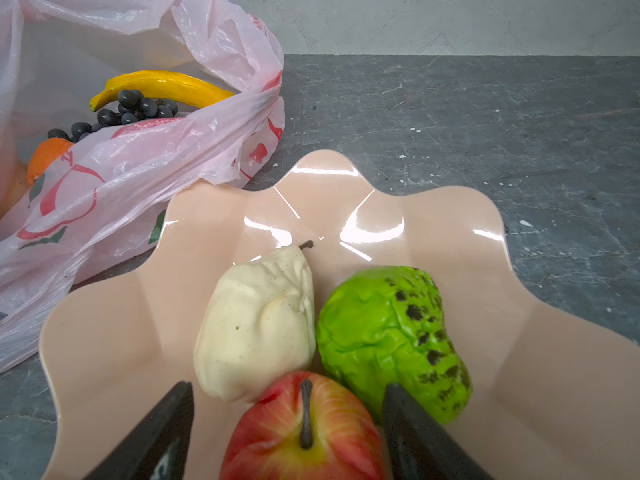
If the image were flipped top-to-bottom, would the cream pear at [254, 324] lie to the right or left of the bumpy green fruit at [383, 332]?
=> left
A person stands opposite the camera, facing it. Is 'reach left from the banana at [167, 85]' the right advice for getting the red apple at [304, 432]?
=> yes
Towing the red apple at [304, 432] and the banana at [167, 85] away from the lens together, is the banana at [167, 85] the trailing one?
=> no
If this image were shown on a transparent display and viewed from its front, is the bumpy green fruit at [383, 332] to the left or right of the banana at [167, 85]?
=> right
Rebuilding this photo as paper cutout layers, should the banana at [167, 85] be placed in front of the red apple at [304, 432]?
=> no
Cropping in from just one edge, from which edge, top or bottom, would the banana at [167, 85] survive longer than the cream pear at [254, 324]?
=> bottom
